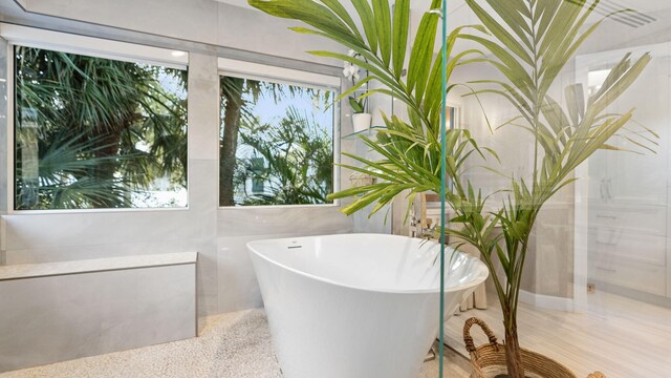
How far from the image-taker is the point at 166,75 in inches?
93.9

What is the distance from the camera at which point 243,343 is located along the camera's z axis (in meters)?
1.94

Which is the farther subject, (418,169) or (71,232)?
(71,232)

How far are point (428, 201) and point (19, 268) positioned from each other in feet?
8.97

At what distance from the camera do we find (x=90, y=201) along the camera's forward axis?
217 cm

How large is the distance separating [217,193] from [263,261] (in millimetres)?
1137

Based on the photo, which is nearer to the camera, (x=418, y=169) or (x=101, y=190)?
(x=418, y=169)

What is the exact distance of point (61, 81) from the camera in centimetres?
212

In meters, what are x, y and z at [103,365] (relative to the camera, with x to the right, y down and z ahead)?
(-1.34, 1.02, 1.71)

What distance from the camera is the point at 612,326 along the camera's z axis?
0.68 m

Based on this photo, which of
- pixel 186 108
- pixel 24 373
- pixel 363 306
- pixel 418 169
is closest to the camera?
pixel 418 169

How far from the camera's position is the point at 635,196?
0.63 meters

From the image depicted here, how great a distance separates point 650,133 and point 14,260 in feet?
10.1

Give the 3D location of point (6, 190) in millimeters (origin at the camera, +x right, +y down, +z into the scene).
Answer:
(-2150, 10, 1938)

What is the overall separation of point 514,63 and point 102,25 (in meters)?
2.59

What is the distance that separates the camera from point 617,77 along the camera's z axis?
62 cm

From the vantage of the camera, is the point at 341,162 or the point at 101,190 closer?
the point at 101,190

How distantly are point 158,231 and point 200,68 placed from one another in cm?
131

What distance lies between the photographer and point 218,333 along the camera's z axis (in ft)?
6.81

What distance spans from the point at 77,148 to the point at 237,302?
1.66 meters

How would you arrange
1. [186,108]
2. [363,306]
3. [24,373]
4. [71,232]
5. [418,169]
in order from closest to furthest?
[418,169], [363,306], [24,373], [71,232], [186,108]

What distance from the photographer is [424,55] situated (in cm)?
82

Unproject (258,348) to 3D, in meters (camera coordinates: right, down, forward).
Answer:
(-0.49, 1.01, 1.89)
